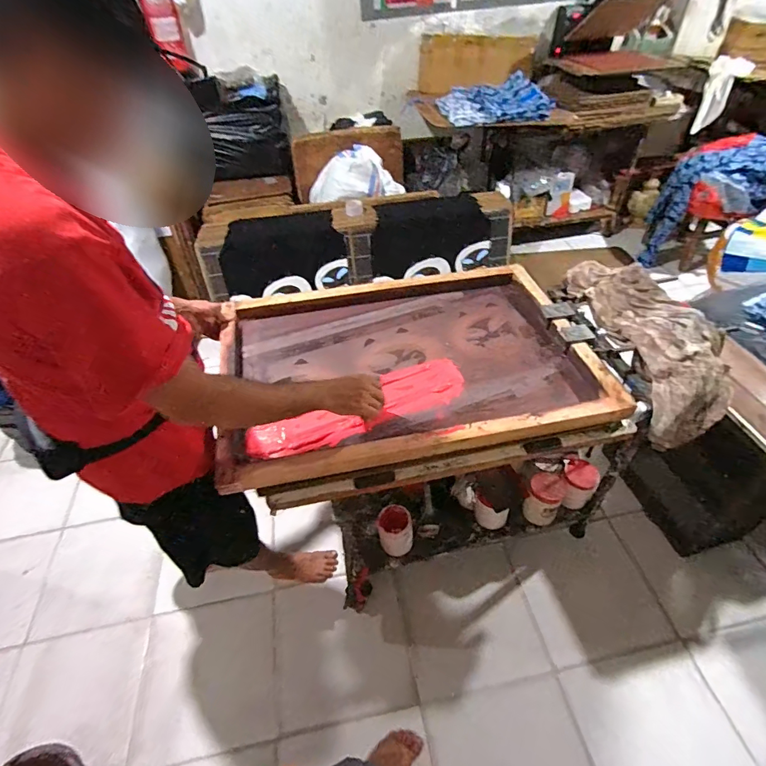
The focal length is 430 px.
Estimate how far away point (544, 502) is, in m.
1.271
